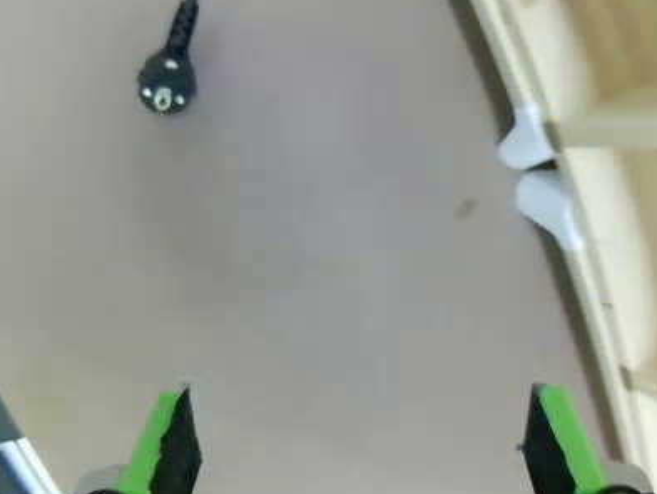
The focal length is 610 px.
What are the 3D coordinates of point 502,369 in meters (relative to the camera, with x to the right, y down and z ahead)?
(0.134, 0.095, 0.448)

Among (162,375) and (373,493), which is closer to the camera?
(162,375)

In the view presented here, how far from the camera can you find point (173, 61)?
33.7cm

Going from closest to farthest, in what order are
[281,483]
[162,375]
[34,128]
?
[34,128], [162,375], [281,483]

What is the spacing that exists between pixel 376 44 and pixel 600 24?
0.155 metres

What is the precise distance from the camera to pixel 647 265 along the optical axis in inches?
15.21

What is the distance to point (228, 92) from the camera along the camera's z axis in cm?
38.1

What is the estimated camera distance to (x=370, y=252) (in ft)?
1.359

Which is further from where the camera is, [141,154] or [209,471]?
[209,471]

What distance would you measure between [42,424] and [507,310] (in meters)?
0.349

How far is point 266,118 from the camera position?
388 millimetres

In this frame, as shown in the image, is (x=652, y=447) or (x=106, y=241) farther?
(x=652, y=447)

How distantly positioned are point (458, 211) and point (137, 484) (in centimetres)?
35.4

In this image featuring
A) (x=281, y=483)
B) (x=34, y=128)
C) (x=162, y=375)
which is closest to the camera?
(x=34, y=128)

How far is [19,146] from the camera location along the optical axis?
355 millimetres

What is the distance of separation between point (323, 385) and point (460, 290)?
0.120 meters

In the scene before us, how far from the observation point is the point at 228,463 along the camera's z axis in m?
0.410

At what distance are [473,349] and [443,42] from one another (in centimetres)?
22.5

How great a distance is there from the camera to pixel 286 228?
0.400 metres

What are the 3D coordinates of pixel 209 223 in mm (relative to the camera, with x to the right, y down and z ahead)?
(-77, -15, 388)

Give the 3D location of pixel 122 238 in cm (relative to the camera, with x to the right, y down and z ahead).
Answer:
(-13.3, -0.5, 37.7)

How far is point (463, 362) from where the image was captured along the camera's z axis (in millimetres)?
440

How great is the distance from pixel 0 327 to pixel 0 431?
0.195 metres
